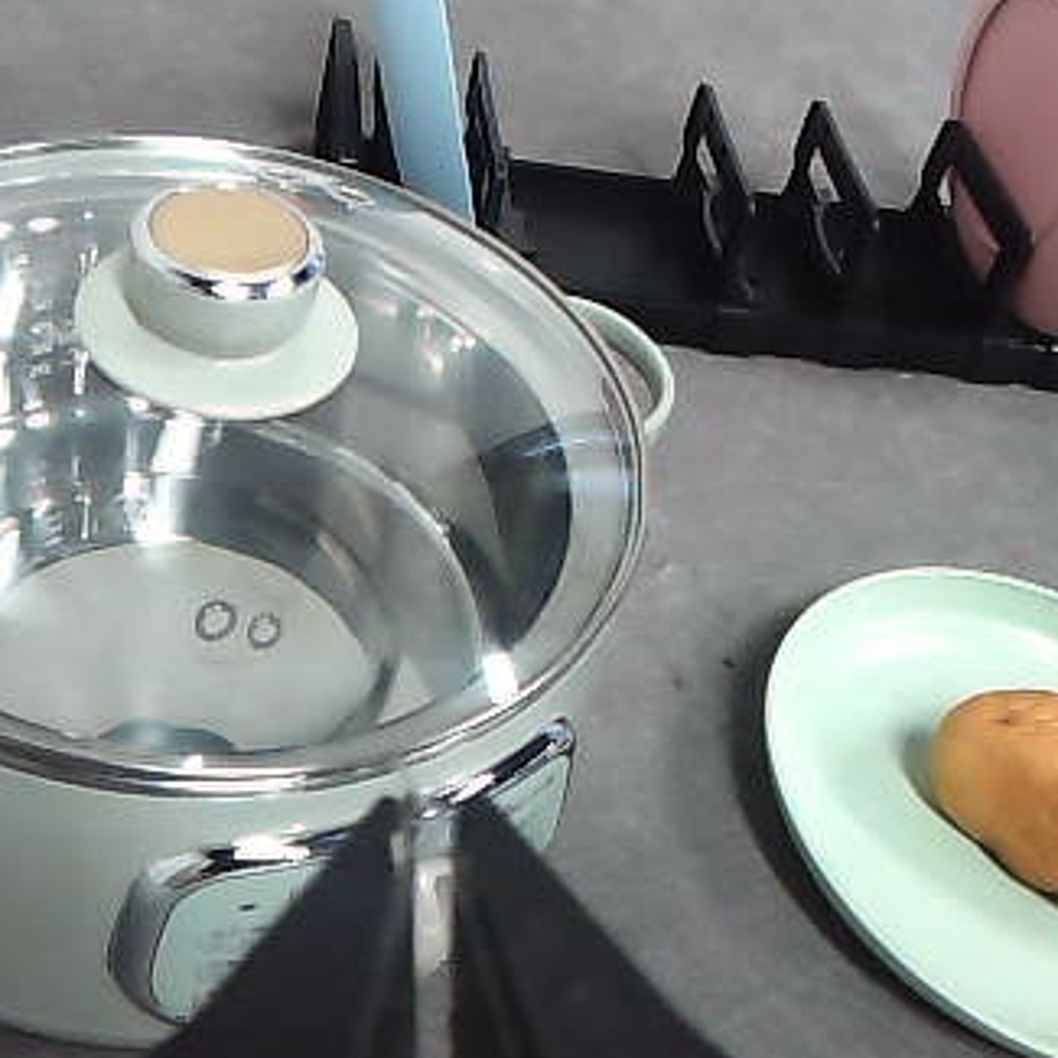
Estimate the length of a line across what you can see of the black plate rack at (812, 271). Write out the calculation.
Physical span ~ 10.9 cm
Edge pixels: (813, 358), (844, 142)
Apparent span = sqrt((844 - 813)**2 + (358 - 142)**2) = 218 px
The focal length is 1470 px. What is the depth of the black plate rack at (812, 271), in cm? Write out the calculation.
Depth = focal length * physical span / apparent span = 1470 * 10.9 / 218 = 73.5 cm
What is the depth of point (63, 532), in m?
0.486
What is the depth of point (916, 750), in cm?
54.2
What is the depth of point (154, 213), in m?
0.357
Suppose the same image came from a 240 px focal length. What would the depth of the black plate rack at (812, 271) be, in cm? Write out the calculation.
Depth = focal length * physical span / apparent span = 240 * 10.9 / 218 = 12.0 cm
